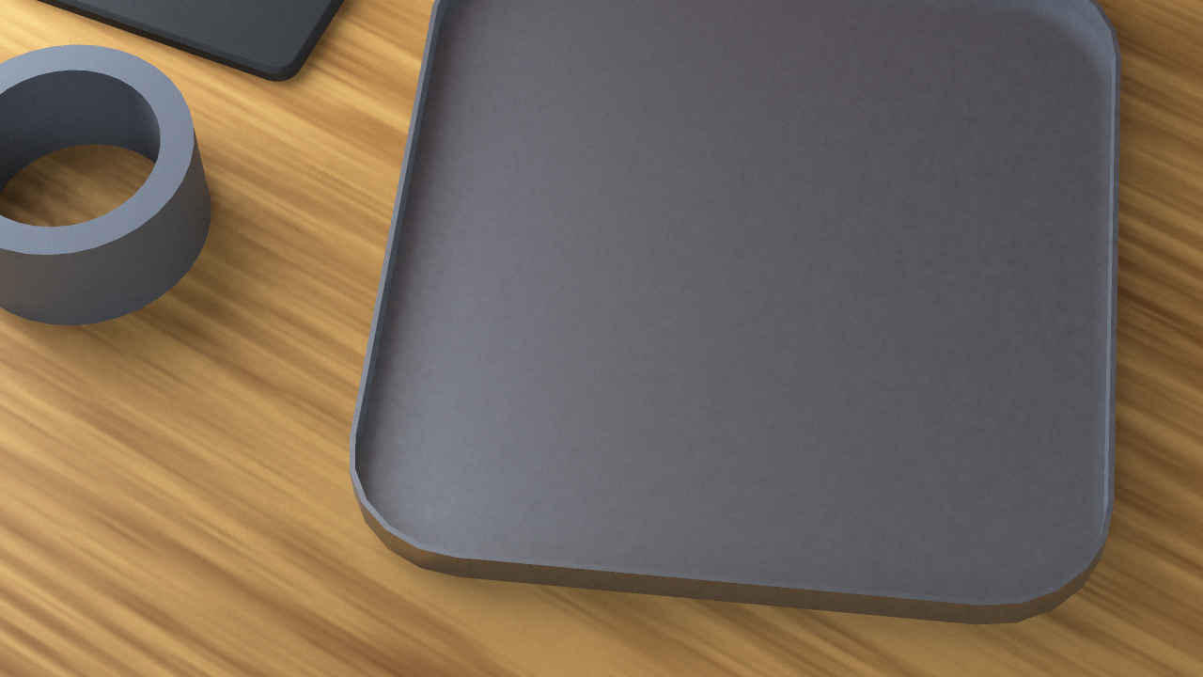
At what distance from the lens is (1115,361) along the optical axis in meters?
1.049

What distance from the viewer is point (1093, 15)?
3.770ft

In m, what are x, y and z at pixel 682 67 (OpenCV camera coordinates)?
(0.034, -0.112, 1.146)

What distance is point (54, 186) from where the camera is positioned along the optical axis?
112.3cm

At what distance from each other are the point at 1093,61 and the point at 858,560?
0.256m

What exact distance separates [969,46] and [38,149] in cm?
38.4

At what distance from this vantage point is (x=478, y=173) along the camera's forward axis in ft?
3.670

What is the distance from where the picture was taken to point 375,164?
1.126 m

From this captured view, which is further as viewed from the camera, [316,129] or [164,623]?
[316,129]

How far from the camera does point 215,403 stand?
1.065 metres

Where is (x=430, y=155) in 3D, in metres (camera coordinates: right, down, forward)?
(-0.069, -0.074, 1.124)

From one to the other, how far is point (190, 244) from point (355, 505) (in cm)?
13.2

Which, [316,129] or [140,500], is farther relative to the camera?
[316,129]

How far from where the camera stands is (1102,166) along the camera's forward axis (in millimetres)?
1114

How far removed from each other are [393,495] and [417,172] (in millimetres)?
150

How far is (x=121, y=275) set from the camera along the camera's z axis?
106.7 cm

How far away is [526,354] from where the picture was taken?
107.0 centimetres

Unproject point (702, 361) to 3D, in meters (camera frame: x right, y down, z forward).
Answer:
(0.039, 0.009, 1.067)

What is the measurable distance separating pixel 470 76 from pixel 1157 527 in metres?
0.336
